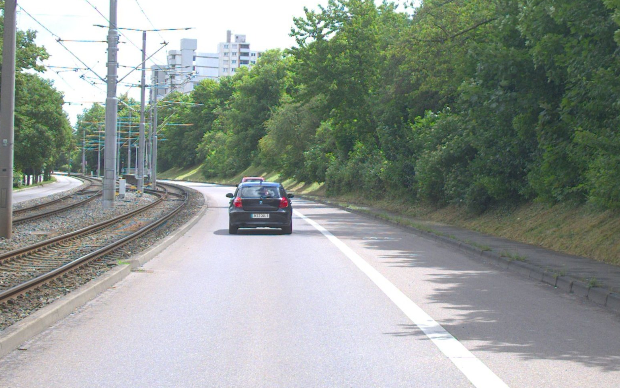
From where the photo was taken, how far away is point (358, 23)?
7051 centimetres

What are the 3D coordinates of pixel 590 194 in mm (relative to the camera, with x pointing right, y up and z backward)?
(6284, 0, -30856)

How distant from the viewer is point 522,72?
1305 inches

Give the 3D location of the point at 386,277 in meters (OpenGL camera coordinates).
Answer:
(1.21, -1.31, -21.97)

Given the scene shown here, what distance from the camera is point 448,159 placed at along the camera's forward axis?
41042 mm

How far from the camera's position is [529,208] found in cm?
3703

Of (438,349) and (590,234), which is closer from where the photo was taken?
(438,349)

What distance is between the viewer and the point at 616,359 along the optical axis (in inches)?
472

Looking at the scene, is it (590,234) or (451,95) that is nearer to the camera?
(590,234)

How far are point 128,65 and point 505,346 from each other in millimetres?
47591

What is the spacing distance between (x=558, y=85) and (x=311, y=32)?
36.3 m

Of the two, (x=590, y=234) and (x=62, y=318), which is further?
(x=590, y=234)

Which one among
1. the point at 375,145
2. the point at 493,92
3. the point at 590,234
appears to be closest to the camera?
the point at 590,234

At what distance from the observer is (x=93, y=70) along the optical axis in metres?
59.0

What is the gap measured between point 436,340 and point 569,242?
49.8 feet

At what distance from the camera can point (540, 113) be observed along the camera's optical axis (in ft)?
109

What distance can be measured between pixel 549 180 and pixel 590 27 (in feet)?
22.4

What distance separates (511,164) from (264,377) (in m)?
26.9

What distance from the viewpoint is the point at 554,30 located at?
102 ft

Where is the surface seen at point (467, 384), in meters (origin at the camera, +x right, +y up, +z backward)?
(1.18, -1.43, -10.36)

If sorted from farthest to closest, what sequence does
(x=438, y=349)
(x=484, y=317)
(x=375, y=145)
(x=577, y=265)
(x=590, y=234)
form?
(x=375, y=145) → (x=590, y=234) → (x=577, y=265) → (x=484, y=317) → (x=438, y=349)

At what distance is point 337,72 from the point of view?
6886cm

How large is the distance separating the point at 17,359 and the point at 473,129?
32261mm
